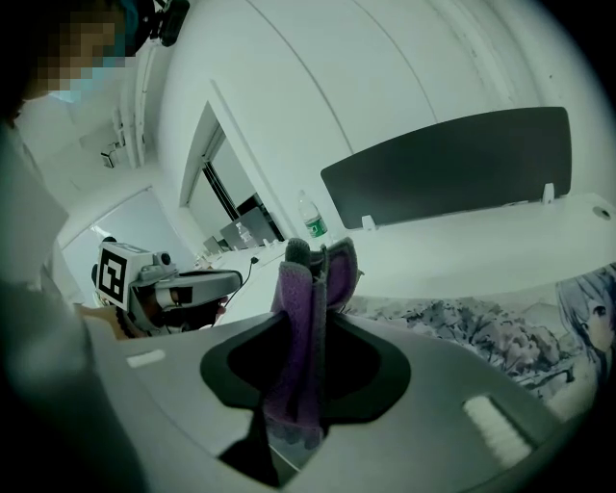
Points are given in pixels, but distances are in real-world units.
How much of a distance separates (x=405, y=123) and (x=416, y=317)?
527mm

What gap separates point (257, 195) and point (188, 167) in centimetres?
91.7

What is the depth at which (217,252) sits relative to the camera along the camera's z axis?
1.756m

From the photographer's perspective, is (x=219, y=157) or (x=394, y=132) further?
(x=219, y=157)

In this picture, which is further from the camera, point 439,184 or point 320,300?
point 439,184

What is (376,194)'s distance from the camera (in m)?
0.404

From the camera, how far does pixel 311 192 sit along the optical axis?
25.63 inches

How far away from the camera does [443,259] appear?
238 mm

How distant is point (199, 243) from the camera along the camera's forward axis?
217.1 cm

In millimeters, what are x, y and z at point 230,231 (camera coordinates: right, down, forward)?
(-639, -85, 1111)

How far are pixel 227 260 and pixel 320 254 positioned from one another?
1261mm

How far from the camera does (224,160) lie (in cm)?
107.5

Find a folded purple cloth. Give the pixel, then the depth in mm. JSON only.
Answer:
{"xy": [306, 328], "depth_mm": 95}

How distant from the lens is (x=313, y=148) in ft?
1.731

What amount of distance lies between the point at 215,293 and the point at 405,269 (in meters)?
0.347

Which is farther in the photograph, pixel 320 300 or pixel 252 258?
pixel 252 258

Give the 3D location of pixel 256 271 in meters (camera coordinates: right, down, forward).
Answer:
(-0.246, 0.139, 0.663)

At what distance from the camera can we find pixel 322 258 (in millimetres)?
115
